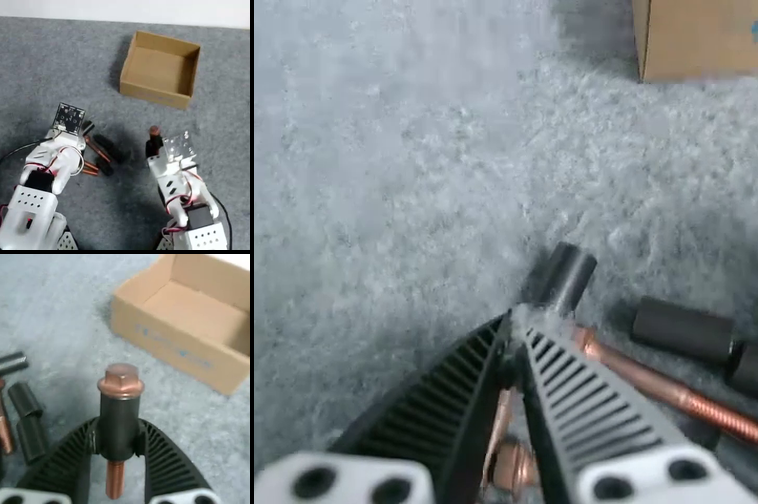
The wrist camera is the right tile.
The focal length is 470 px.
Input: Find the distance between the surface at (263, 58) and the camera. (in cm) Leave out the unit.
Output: 28.5
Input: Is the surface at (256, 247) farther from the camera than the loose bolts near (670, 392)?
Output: yes
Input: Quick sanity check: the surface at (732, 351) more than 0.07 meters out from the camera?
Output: yes
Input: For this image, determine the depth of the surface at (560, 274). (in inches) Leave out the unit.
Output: 7.1
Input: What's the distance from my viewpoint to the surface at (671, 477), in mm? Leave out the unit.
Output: 74
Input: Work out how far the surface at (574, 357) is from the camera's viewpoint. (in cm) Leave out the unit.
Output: 11.0
